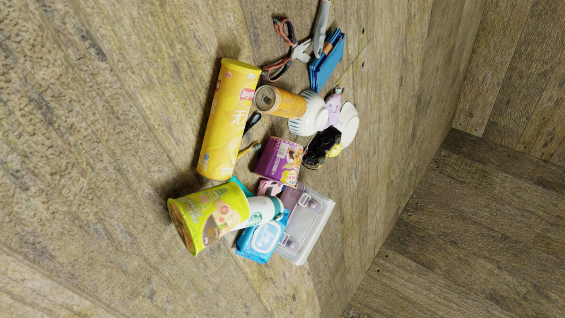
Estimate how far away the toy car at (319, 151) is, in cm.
115.1
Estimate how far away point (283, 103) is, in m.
0.848
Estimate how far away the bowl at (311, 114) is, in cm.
101.5
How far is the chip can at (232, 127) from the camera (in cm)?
73.0
